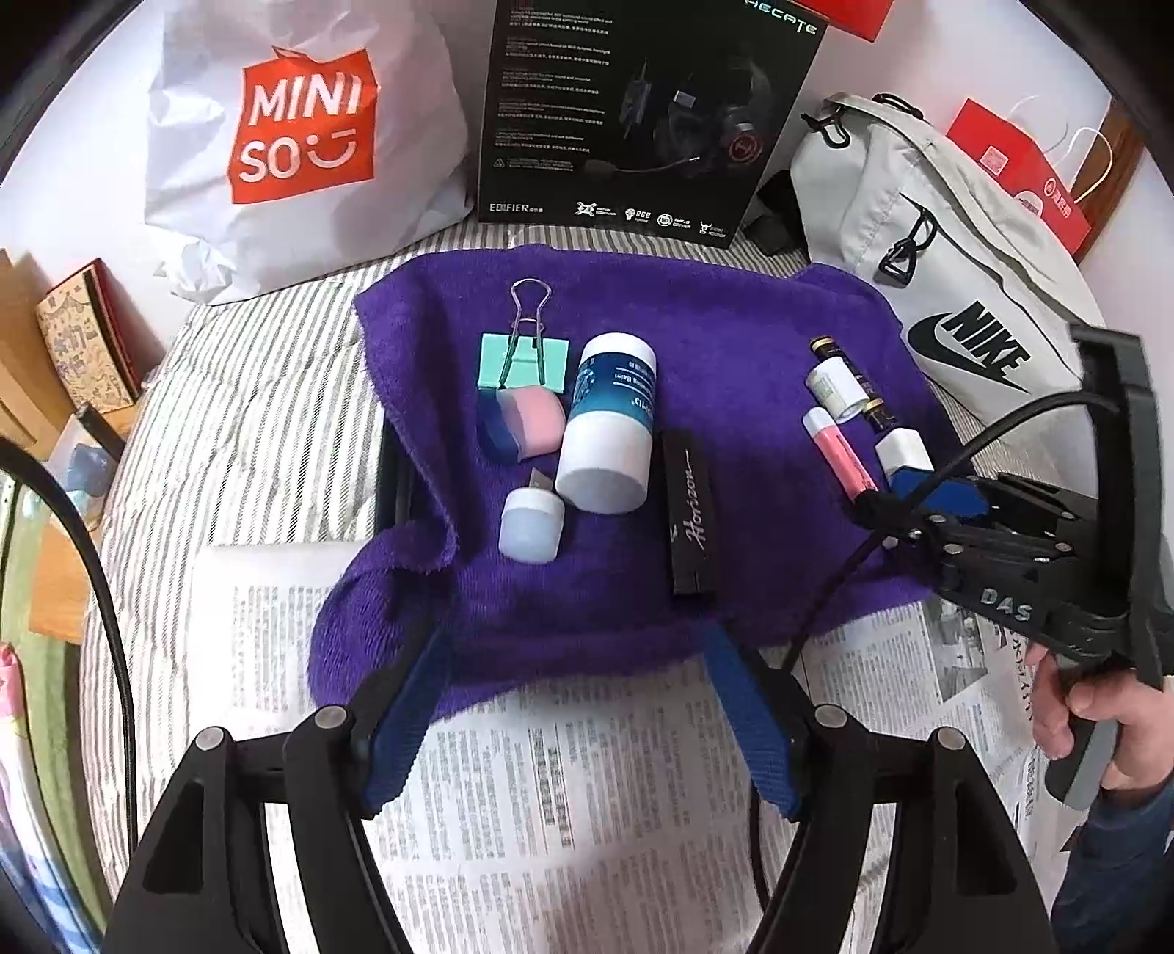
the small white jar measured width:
1 inch
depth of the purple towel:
10 inches
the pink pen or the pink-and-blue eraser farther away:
the pink pen
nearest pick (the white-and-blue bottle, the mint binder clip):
the white-and-blue bottle
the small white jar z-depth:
6 inches
